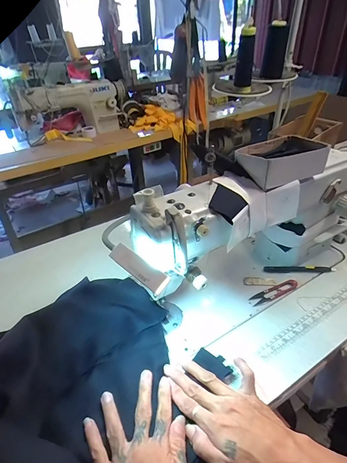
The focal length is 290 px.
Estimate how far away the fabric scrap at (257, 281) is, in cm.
57.3
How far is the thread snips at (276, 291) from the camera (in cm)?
54.9
